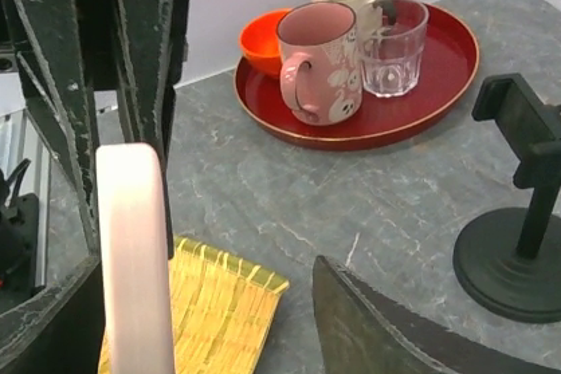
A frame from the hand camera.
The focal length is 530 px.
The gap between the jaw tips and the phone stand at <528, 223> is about 14.1 in.
